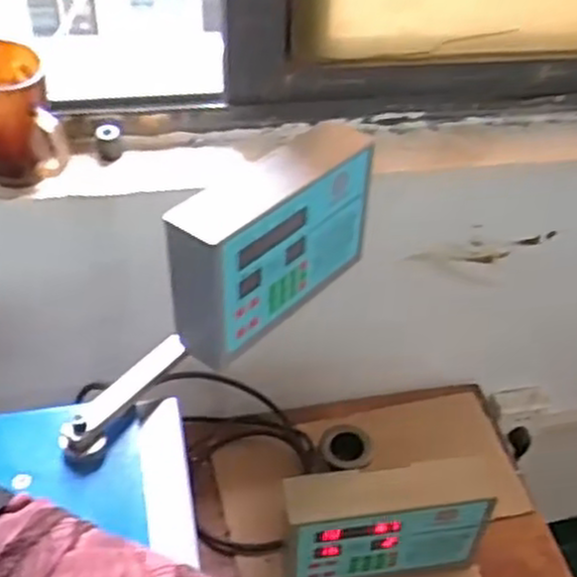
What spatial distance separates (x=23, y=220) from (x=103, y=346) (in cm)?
22.0

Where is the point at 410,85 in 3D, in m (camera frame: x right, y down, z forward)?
(0.135, -0.223, 0.858)

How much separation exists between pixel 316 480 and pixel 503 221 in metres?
0.382

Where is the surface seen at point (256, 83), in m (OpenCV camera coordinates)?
(-0.033, -0.212, 0.820)

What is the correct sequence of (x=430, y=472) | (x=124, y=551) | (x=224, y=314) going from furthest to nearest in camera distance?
1. (x=430, y=472)
2. (x=224, y=314)
3. (x=124, y=551)

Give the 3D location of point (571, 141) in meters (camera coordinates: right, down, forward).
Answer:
(0.331, -0.172, 0.894)

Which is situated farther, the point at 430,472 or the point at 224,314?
the point at 430,472

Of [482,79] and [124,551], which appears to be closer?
[124,551]

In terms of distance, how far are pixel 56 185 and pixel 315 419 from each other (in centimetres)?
46.8

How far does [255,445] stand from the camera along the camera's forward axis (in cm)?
97.8

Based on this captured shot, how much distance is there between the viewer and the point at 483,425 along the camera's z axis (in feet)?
3.330

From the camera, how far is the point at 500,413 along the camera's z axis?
1.120 meters

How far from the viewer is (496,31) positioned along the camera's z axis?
0.839 metres

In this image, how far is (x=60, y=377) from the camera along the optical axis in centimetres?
97.0

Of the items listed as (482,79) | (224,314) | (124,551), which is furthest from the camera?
(482,79)

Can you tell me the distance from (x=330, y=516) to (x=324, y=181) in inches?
13.38

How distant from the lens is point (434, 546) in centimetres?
82.8

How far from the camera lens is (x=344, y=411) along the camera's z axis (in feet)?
3.481

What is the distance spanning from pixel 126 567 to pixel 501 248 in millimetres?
758

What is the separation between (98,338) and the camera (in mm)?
951

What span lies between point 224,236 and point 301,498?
0.306m

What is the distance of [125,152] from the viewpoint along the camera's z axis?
2.706 ft

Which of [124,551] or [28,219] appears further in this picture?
[28,219]
